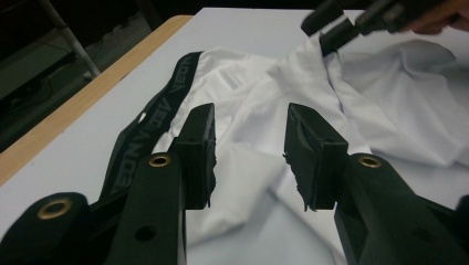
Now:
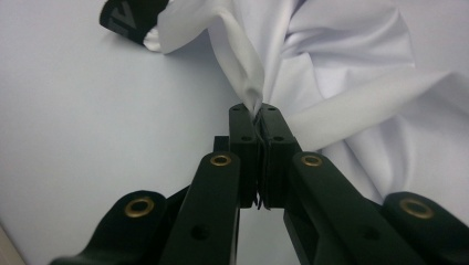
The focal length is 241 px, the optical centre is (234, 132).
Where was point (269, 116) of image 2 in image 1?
on the gripper
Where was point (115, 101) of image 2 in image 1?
out of view
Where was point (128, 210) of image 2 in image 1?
on the gripper
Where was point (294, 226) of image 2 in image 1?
on the gripper
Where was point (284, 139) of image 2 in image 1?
on the gripper
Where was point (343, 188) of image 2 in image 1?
on the gripper
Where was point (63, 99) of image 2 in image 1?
out of view
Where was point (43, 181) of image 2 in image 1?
out of view
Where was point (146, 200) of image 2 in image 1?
on the gripper
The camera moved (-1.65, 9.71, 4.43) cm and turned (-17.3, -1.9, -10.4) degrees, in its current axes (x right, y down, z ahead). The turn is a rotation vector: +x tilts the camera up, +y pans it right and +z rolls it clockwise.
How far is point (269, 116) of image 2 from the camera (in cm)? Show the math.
Same point in image 1: it moves with the camera, so can't triangulate
Depth by eye ≈ 10.1 cm
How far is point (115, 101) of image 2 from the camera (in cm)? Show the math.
Same point in image 1: out of view, so can't triangulate
Depth by eye ≈ 16.6 cm
